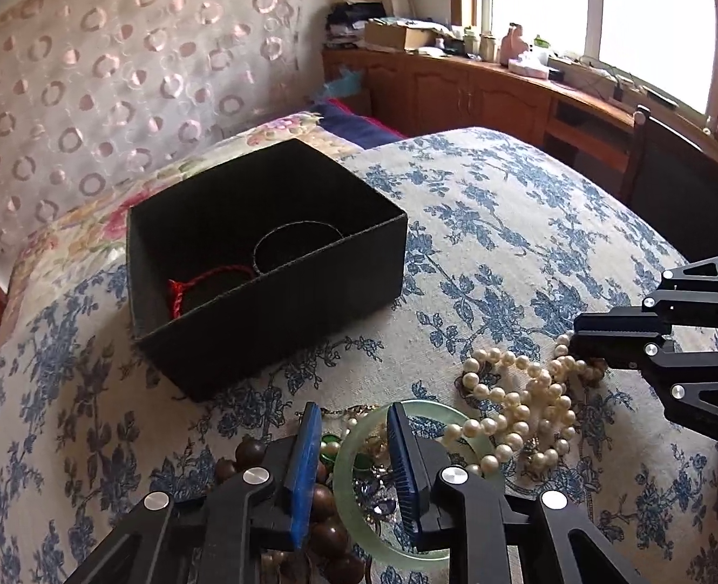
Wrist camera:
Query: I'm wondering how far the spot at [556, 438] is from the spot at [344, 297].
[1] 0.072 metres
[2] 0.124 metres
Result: [2] 0.124 metres
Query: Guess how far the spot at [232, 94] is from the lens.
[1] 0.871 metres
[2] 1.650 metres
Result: [2] 1.650 metres
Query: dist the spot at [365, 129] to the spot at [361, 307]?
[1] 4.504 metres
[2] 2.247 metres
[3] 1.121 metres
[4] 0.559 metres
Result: [3] 1.121 metres
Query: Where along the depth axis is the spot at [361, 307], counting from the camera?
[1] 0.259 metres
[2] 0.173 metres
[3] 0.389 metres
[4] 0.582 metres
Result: [2] 0.173 metres
